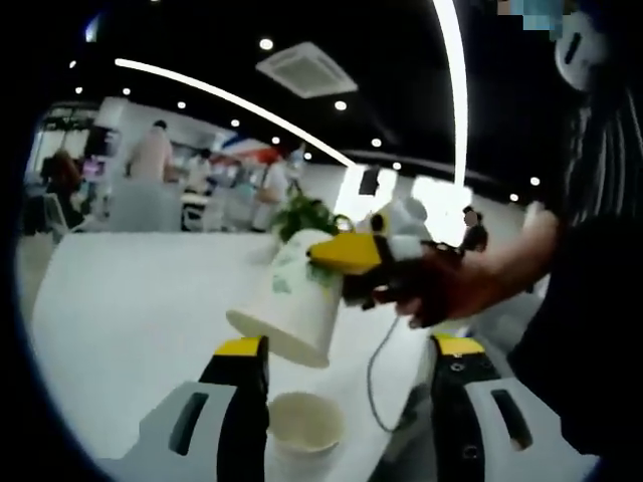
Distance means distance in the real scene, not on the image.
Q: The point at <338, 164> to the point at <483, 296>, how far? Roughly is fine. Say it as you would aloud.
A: six hundred thirty-nine centimetres
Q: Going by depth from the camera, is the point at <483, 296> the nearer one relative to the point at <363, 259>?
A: no
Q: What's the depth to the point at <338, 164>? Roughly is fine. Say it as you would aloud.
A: six hundred seven centimetres
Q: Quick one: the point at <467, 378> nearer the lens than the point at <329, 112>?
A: yes
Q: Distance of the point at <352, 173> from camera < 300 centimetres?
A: no
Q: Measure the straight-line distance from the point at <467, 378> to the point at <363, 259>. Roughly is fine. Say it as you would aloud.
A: ten centimetres
